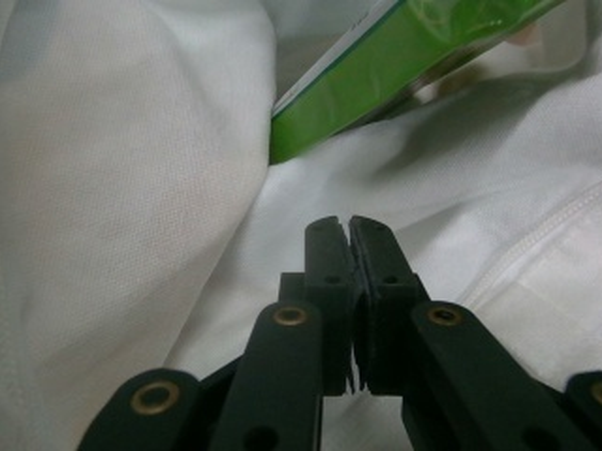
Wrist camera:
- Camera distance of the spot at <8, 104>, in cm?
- It's about 10.4 centimetres away.
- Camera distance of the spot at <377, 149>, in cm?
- It's about 14.8 centimetres away.
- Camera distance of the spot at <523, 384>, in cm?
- It's about 5.6 centimetres away.
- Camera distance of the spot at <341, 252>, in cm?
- It's about 9.1 centimetres away.
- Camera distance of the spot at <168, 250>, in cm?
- It's about 11.7 centimetres away.
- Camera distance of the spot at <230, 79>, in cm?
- It's about 14.6 centimetres away.
